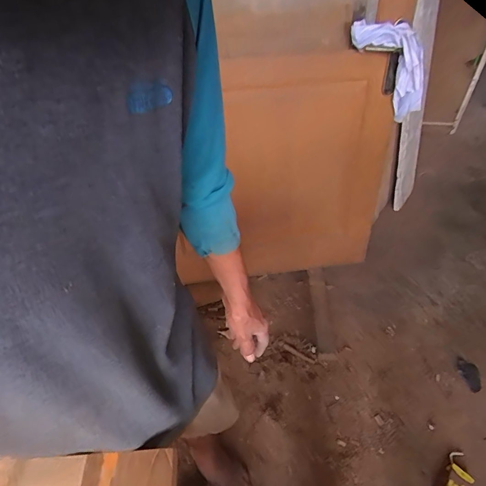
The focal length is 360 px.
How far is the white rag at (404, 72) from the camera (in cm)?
108.3
